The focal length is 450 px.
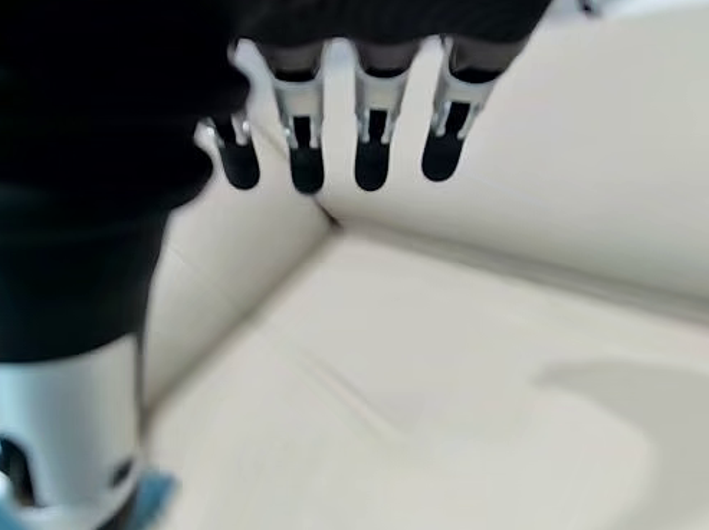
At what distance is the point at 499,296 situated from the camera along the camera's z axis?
1.905 feet

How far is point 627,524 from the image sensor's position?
354 mm

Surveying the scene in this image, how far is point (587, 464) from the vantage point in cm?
39.7

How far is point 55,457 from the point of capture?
10.1 centimetres

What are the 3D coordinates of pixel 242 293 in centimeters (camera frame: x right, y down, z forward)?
(-20.5, 5.2, 82.2)

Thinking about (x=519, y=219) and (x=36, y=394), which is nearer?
(x=36, y=394)

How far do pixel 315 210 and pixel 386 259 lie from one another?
184mm

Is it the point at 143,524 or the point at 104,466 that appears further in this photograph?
the point at 143,524

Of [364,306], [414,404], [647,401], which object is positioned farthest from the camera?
[364,306]

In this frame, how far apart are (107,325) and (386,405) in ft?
1.623

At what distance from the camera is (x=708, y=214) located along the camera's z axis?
0.384m

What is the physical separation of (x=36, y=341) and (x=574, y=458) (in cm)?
43.7

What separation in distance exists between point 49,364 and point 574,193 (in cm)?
47.6

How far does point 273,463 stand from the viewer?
1.891ft

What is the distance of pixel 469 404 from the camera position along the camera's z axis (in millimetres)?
495

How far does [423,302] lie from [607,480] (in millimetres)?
310

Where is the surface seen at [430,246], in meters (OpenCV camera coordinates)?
(0.121, -0.030, 0.723)

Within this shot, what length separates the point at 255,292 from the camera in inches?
32.86

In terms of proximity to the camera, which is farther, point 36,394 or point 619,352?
point 619,352

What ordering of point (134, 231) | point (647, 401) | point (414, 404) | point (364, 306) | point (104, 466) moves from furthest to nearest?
point (364, 306)
point (414, 404)
point (647, 401)
point (104, 466)
point (134, 231)

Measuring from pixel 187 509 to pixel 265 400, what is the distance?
0.168 metres

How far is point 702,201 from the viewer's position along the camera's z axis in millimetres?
381

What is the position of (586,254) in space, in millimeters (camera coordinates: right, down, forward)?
(257, -11, 511)
